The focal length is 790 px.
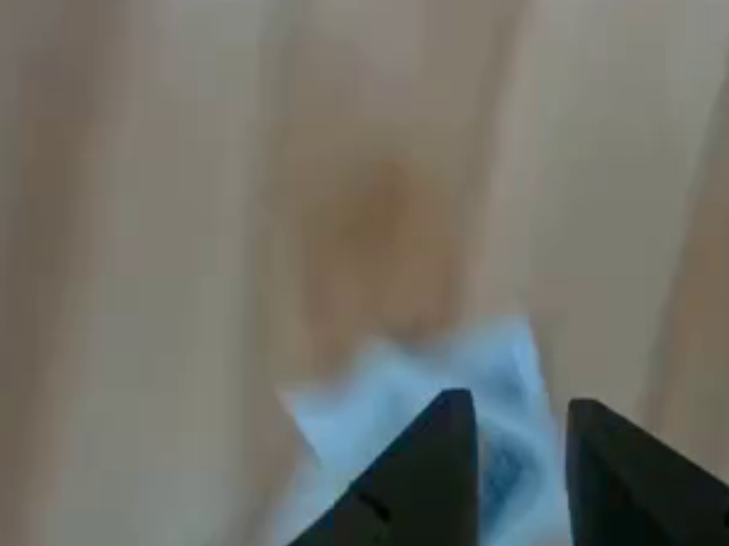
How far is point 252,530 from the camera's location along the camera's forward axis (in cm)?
15.2

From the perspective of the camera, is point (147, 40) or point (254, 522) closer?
point (147, 40)

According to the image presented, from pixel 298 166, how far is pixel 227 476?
0.058 metres

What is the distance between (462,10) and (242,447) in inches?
3.45

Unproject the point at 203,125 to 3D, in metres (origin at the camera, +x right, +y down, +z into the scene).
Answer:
(-0.026, -0.024, 0.134)

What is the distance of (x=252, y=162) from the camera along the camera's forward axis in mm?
137

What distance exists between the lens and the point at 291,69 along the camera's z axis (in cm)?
13.5

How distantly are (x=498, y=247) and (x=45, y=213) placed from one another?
7.8 cm

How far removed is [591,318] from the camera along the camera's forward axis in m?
0.156

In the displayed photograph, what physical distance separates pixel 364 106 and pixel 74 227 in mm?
52

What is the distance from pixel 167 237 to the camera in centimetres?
13.7

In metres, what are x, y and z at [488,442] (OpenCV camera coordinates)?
(0.025, 0.034, 0.157)

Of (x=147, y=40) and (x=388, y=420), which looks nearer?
(x=147, y=40)

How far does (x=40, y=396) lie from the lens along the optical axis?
13.9 centimetres

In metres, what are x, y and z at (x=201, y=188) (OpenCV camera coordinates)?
(-0.027, -0.014, 0.137)

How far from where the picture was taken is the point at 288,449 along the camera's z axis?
0.150m

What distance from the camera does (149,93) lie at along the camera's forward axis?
0.432 ft

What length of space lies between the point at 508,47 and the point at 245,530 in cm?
10.2

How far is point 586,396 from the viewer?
0.159 m
